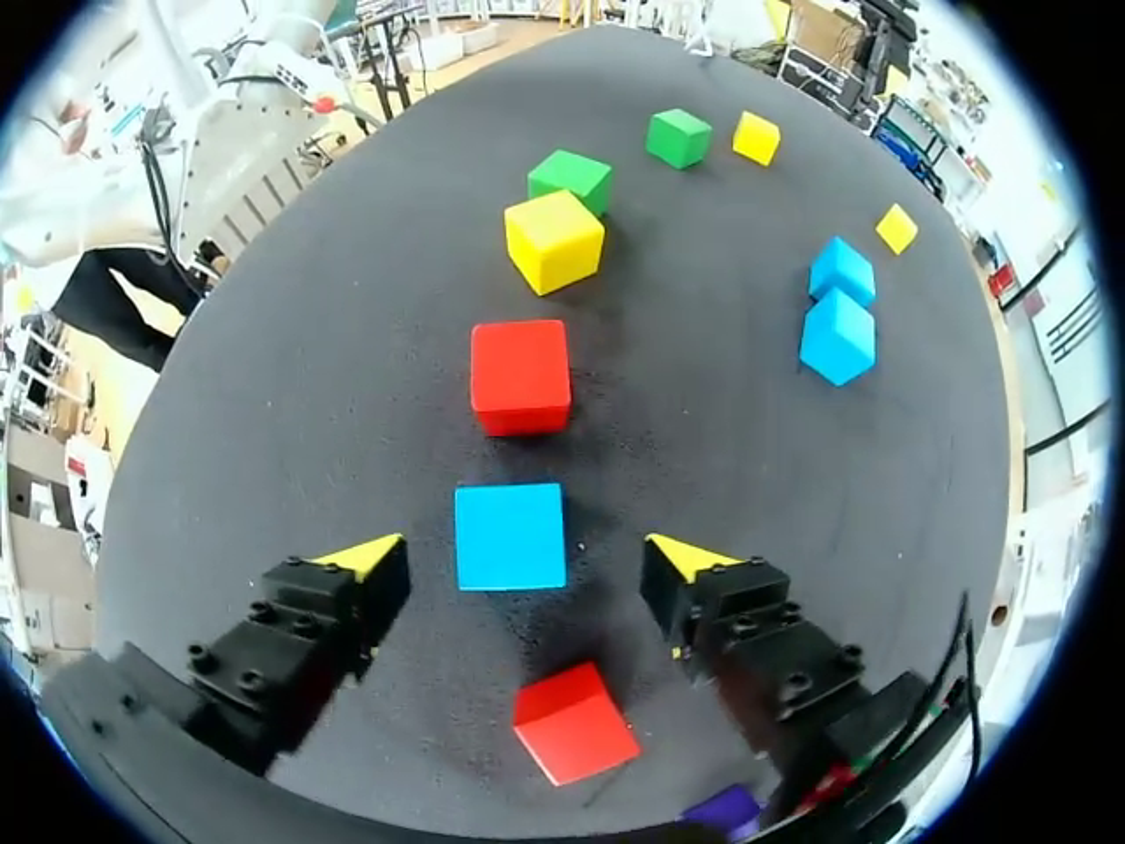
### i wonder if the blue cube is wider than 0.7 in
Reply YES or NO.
YES

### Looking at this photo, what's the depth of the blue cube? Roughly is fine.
4 in

